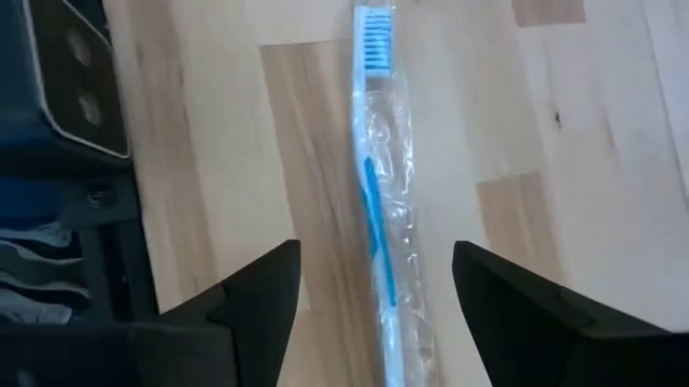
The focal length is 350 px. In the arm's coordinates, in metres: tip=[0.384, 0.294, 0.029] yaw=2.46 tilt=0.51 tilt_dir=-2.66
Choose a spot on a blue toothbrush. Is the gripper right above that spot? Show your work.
Blue toothbrush: at (377, 204)
Going straight down, the gripper lands at: (351, 249)
Offset right in the picture ≈ 0.009 m
Offset up in the picture ≈ 0.018 m
Picture right, in the arm's axes = (cos(yaw), sin(yaw)) = (cos(2.46), sin(2.46)) = (-0.777, 0.630)
Picture up, in the arm's axes = (-sin(yaw), cos(yaw)) = (-0.630, -0.777)
Move = offset right · picture right + offset up · picture up = 0.009 · (-0.777, 0.630) + 0.018 · (-0.630, -0.777) = (-0.018, -0.008) m
Target = tip + move = (0.384, 0.294) + (-0.018, -0.008) = (0.366, 0.286) m
Distance to move = √((-0.018)² + (-0.008)²) = 0.01970 m
Lined up (within 0.02 m)? 0.01970 < 0.02, so yes
